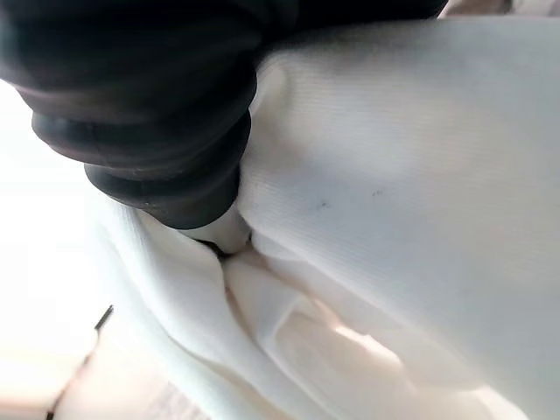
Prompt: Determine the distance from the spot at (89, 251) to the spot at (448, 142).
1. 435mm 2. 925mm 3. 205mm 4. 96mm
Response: 4. 96mm

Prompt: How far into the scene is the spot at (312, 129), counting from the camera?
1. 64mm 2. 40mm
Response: 1. 64mm

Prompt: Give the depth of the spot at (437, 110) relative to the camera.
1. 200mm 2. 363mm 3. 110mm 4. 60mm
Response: 4. 60mm

